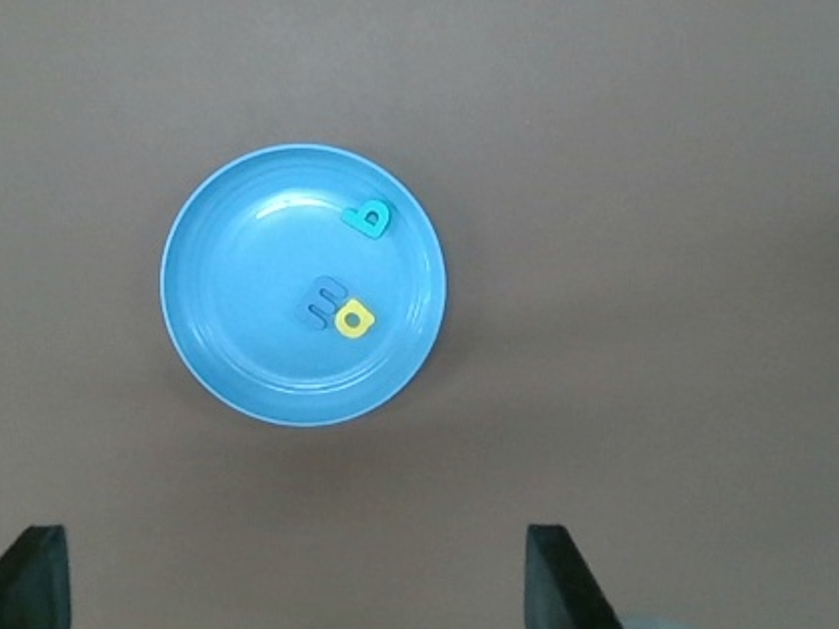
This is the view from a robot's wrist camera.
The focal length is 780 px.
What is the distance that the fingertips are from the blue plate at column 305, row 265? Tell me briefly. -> 395 millimeters in a straight line.
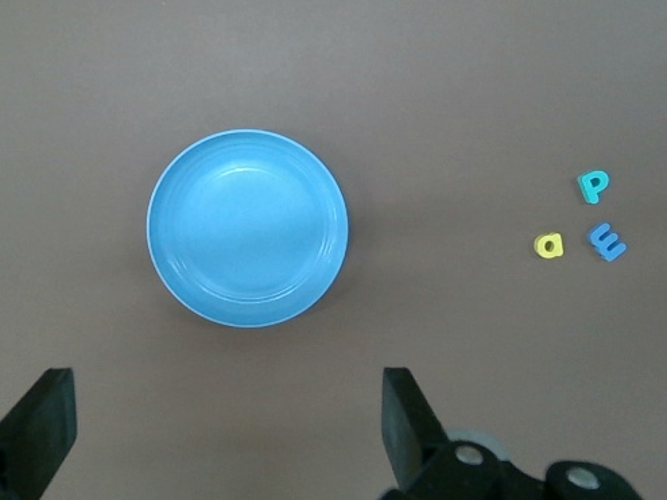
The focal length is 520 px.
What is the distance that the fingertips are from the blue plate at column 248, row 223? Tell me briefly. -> 367 millimeters in a straight line.
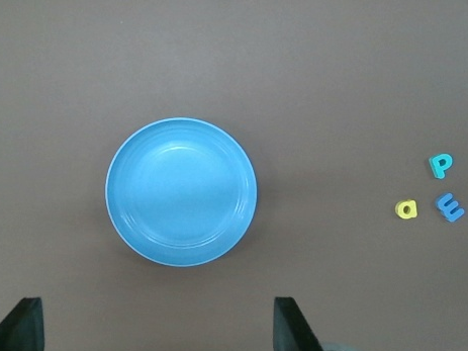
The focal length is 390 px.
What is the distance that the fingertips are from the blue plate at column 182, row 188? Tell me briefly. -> 367 millimeters in a straight line.
